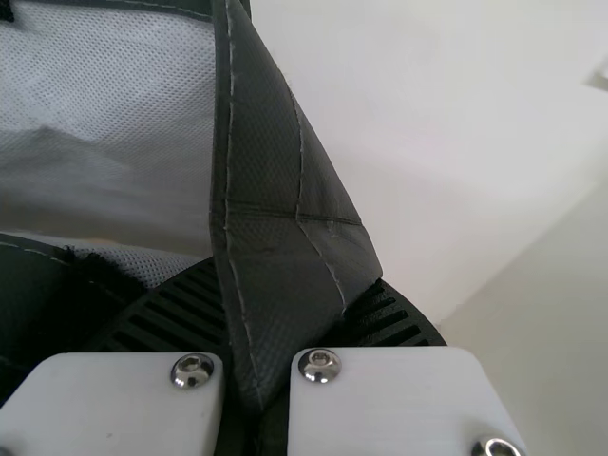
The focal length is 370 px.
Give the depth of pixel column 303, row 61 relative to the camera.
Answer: 28.1 centimeters
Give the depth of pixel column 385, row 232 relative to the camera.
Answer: 40.1 centimeters
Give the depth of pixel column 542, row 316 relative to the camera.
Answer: 33.6 centimeters
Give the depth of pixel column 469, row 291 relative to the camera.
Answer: 44.6 centimeters
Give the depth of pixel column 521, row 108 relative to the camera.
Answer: 27.8 centimeters
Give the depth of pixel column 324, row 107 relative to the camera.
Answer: 30.6 centimeters
